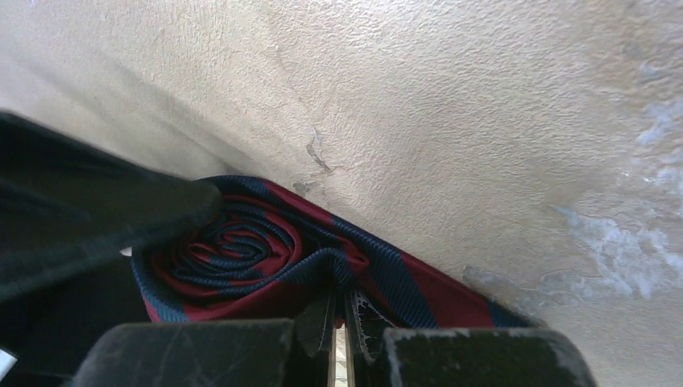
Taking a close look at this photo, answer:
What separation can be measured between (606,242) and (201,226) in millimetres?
121

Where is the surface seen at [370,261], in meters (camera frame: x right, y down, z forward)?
(0.008, 0.023, 0.128)

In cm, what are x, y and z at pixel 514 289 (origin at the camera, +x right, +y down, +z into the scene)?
(5.2, 2.8, 10.8)

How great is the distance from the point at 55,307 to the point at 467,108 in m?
0.184

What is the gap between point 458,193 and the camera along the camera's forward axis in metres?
0.099

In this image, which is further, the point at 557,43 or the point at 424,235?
the point at 424,235

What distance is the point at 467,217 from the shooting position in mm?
102

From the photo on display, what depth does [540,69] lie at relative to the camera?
71 millimetres

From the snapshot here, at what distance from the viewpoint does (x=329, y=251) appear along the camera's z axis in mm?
127

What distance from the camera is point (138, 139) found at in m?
0.180

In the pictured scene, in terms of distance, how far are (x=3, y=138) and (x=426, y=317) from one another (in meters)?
0.155

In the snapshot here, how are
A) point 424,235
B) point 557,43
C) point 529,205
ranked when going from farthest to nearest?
point 424,235 > point 529,205 > point 557,43

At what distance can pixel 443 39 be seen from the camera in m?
0.077

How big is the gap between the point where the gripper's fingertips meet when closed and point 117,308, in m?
0.103

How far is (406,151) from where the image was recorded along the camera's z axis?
9.9cm

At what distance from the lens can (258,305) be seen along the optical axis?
4.87 inches

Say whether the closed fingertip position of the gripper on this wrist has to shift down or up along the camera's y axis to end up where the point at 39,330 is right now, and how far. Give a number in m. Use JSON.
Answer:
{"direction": "down", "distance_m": 0.020}

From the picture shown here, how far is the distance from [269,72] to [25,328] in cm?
14.8

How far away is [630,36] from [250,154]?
118mm

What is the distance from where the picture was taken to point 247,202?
0.139m

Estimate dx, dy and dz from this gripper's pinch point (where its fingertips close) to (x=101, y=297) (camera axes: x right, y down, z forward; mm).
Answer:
(-110, 9, 11)

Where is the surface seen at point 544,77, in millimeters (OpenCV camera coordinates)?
(40, -25, 71)

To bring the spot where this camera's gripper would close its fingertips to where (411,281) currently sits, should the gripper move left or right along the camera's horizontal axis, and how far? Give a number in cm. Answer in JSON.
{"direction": "right", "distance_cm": 2.4}

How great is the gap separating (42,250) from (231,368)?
0.331 ft

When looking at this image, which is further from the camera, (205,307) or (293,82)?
(205,307)

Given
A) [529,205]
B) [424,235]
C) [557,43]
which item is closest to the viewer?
[557,43]

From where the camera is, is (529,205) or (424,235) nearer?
(529,205)
